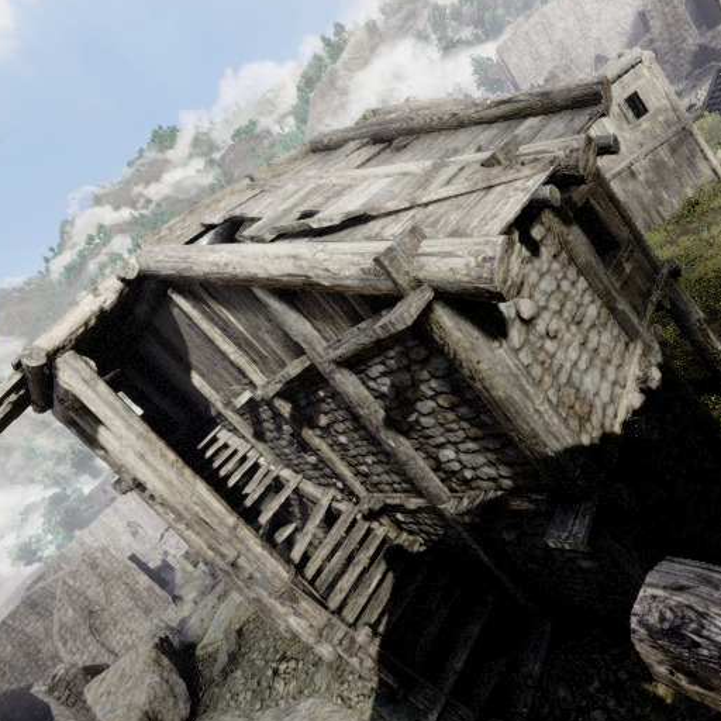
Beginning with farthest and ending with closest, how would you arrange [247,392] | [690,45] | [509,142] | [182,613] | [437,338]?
1. [690,45]
2. [182,613]
3. [247,392]
4. [509,142]
5. [437,338]

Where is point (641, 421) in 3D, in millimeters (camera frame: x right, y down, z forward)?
(3330, 718, 5075)

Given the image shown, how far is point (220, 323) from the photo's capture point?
7.96 m

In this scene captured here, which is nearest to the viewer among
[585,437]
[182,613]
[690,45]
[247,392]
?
[585,437]

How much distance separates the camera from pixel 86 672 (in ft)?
70.8

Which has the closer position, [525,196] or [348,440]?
[525,196]

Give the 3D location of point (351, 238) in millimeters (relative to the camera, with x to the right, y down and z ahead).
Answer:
(-87, -1463, 5452)

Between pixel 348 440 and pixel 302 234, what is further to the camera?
pixel 348 440

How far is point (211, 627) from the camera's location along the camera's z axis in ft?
48.6

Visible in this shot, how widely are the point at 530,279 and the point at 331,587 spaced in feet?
35.4

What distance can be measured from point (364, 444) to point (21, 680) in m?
43.1

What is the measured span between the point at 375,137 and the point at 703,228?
1203 cm

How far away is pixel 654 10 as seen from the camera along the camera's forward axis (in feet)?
110

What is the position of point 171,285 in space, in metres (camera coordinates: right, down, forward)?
(-3.25, -1.31, 8.12)

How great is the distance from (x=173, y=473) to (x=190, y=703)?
924cm

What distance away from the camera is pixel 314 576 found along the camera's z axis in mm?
13781

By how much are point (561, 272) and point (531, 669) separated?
608cm

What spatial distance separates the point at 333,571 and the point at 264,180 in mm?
7548

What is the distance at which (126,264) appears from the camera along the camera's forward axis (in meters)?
7.68

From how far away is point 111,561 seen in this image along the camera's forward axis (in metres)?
33.6

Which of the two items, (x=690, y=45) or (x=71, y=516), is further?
(x=71, y=516)

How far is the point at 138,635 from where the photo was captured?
107 feet

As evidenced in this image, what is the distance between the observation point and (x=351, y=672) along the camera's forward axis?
31.4 ft
